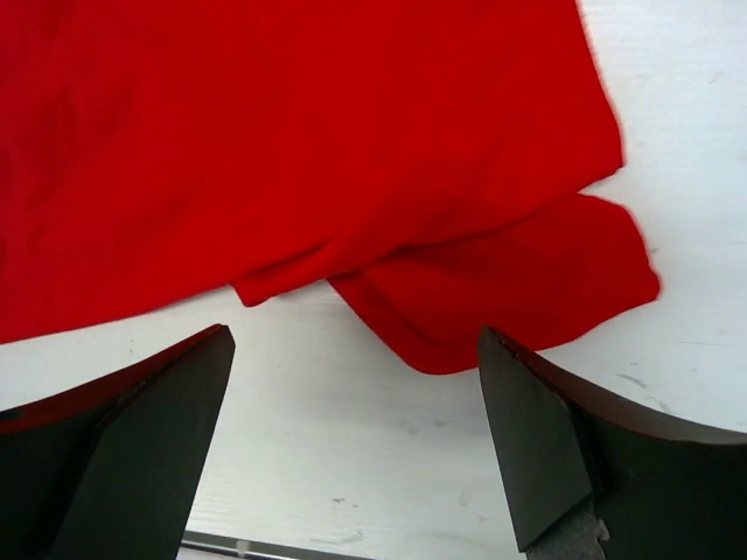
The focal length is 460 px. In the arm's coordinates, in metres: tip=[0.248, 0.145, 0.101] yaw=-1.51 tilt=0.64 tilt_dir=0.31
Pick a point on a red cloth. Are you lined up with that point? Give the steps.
Red cloth: at (400, 151)
Where the gripper would land if lowered vertically: (389, 281)
Offset right in the picture ≈ 0.004 m
Offset up in the picture ≈ 0.061 m
Picture right, in the arm's axes = (cos(yaw), sin(yaw)) = (cos(-1.51), sin(-1.51)) = (0.061, -0.998)
Picture up, in the arm's axes = (-sin(yaw), cos(yaw)) = (0.998, 0.061)
Move = offset right × picture right + offset up × picture up = 0.004 × (0.061, -0.998) + 0.061 × (0.998, 0.061) = (0.061, 0.000) m
Target = tip + move = (0.248, 0.145) + (0.061, 0.000) = (0.309, 0.145) m
Distance to move = √(0.061² + 0.000²) = 0.061 m
Lined up (within 0.02 m)? 0.061 ≥ 0.02, so no
